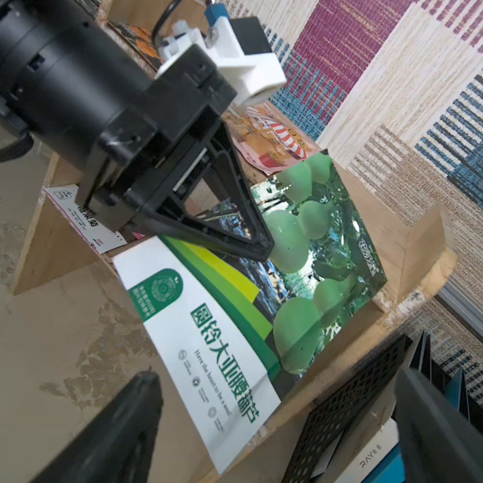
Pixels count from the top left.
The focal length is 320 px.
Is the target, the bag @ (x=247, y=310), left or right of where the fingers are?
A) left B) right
A)
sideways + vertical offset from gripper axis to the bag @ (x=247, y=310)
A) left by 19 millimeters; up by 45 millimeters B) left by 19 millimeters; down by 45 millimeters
B)
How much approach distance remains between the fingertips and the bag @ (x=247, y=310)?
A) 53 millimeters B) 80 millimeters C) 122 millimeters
B)
